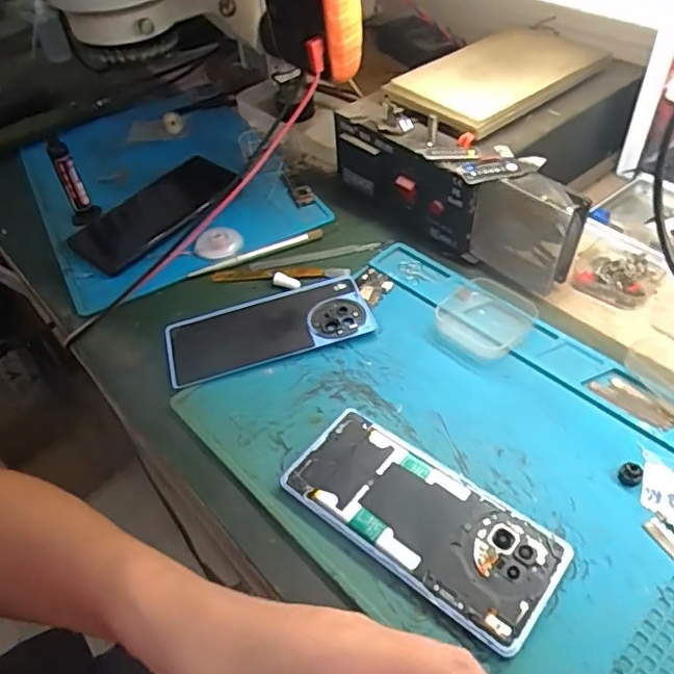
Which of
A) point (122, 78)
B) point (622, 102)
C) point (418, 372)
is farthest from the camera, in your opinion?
point (122, 78)

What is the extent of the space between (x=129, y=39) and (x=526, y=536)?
0.475 metres

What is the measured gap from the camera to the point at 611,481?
361 mm

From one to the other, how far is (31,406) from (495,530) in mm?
1138

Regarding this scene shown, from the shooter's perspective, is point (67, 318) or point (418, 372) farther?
point (67, 318)

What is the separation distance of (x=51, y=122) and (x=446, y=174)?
1.632ft

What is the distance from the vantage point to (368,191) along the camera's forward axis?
54.4cm

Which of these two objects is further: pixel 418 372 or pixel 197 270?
pixel 197 270

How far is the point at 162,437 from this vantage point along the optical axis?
1.321 feet

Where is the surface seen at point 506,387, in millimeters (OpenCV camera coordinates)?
(119, 36, 414)

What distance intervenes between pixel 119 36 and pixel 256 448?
0.356 metres

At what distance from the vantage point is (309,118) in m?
0.661

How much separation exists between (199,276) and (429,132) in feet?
0.758

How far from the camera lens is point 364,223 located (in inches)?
22.06

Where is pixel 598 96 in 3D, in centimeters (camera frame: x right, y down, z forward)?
(23.3, -21.4, 52.3)

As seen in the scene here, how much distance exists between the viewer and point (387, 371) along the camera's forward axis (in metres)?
0.435

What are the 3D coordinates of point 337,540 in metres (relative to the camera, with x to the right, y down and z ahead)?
(0.000, 0.120, 0.345)

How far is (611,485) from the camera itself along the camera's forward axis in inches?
14.15

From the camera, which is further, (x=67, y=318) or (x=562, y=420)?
(x=67, y=318)

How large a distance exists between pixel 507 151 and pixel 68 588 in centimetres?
42.3

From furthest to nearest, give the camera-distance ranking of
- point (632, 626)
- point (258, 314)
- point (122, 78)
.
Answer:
1. point (122, 78)
2. point (258, 314)
3. point (632, 626)

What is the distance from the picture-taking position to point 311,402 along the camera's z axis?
0.421 m

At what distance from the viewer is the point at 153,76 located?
765mm
